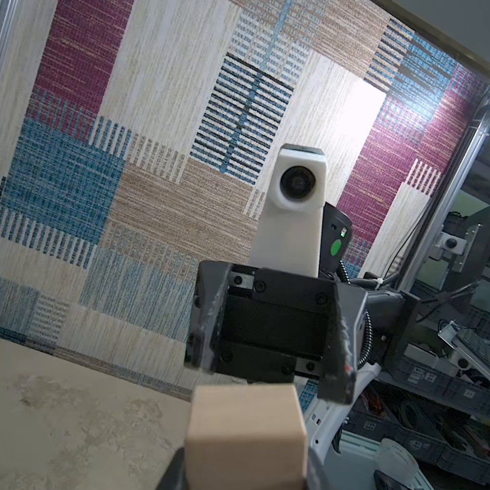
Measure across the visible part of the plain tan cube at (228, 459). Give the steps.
True size ~ 2.9 cm
Opposite edges: (185, 459), (306, 459)
Size in the image = 306 - 185 = 121 px
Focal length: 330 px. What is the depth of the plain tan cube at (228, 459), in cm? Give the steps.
Distance from the camera = focal length * true size / size in the image = 330 * 2.9 / 121 = 7.9 cm
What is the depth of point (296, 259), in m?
0.23
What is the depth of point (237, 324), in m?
0.22
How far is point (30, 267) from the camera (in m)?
0.73
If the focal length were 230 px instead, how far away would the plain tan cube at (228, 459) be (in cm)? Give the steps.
Distance from the camera = focal length * true size / size in the image = 230 * 2.9 / 121 = 5.5 cm
